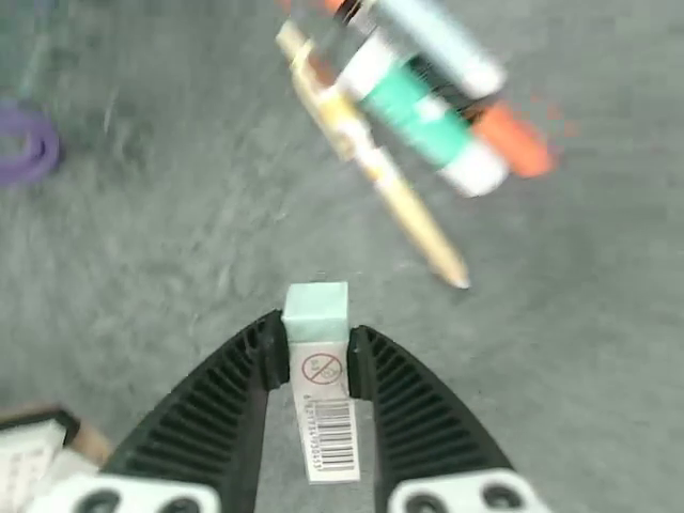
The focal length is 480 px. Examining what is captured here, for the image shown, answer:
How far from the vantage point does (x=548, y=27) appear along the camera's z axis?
0.693ft

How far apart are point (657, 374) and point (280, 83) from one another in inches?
10.56

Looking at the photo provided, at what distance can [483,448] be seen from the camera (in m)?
0.086

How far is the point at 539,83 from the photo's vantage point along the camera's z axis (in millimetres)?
220

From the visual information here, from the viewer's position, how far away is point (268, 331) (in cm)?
12.1

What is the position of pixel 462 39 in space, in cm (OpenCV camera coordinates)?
(4.7, -9.3, 20.7)

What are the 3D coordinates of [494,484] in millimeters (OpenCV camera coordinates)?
(22, 36, 76)

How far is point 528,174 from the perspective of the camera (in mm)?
226

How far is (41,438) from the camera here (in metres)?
0.249

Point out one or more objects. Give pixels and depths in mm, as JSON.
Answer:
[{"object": "eraser", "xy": [317, 309], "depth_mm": 125}]

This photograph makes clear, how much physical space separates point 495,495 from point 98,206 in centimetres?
21.0

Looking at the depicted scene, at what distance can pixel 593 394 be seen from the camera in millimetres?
286

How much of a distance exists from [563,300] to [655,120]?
99mm

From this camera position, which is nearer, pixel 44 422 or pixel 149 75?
pixel 149 75

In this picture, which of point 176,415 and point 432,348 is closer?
point 176,415

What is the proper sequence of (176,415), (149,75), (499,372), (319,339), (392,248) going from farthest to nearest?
(499,372)
(392,248)
(149,75)
(319,339)
(176,415)

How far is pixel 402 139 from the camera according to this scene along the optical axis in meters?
0.223

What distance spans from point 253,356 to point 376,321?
14.8 centimetres
